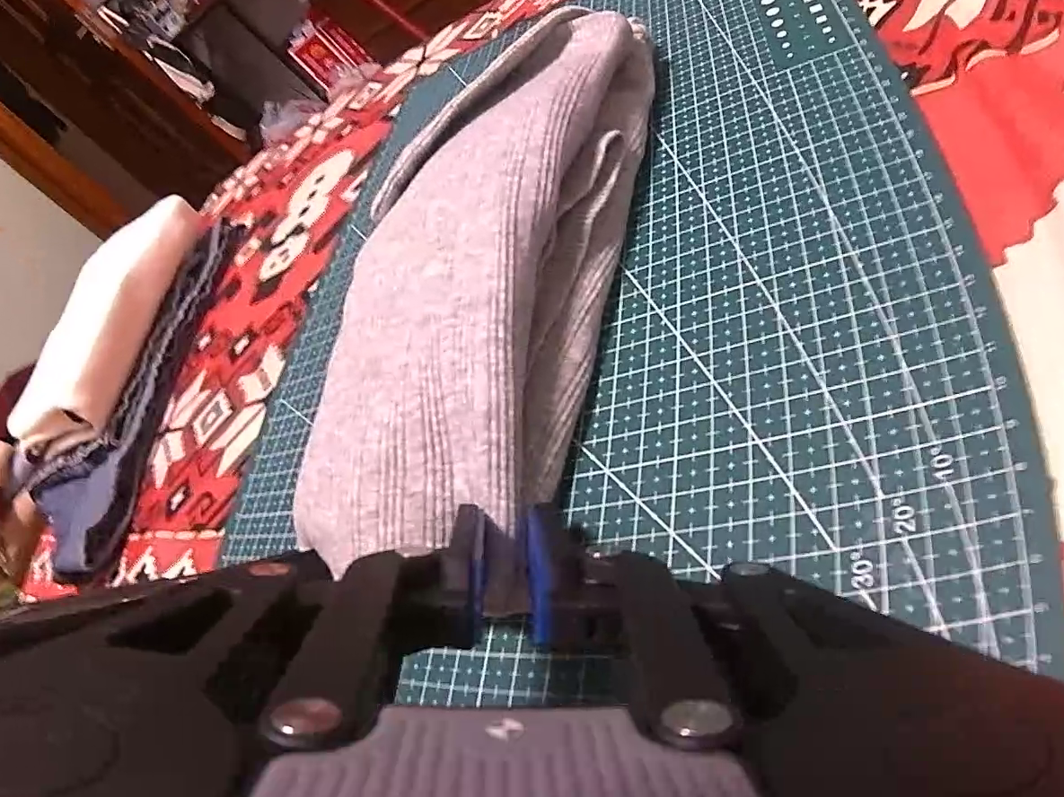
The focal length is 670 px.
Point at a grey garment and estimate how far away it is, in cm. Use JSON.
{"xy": [461, 367], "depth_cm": 16.3}
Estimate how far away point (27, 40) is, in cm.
209.4
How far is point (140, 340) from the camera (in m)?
0.427
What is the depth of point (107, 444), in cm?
38.3
